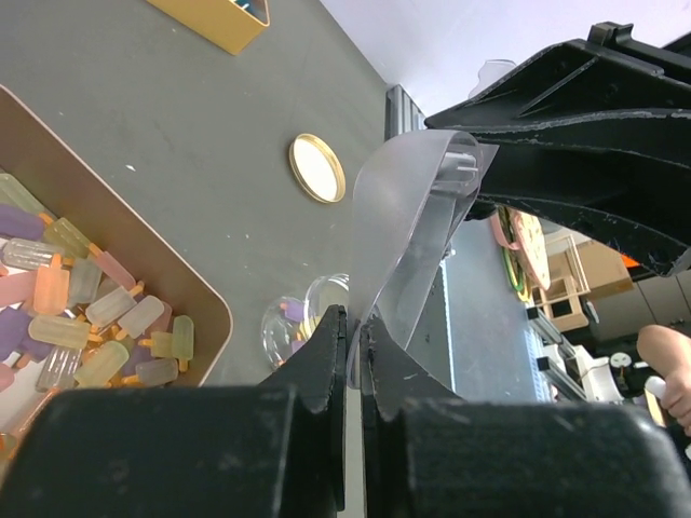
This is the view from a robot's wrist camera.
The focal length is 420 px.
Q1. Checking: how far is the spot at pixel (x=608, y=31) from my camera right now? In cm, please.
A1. 19.0

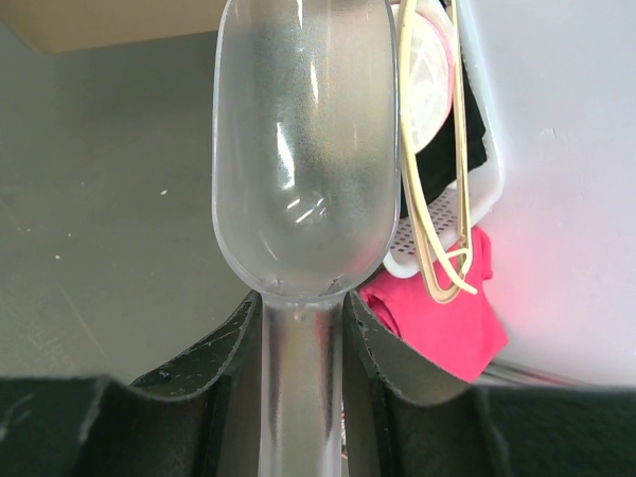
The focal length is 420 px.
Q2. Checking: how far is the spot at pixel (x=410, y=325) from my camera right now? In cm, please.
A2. 53.1

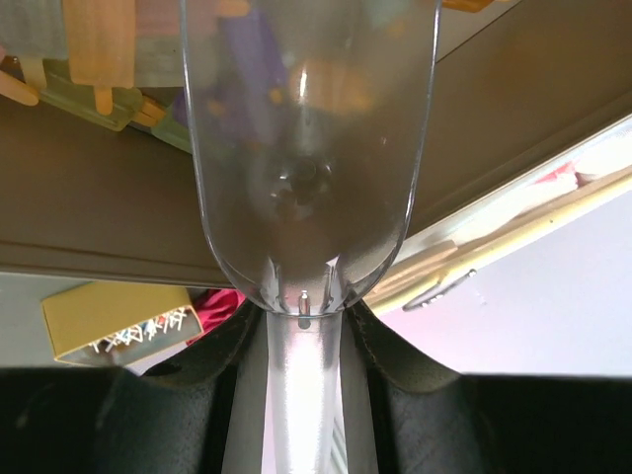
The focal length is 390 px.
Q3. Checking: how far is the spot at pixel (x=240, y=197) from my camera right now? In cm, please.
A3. 11.7

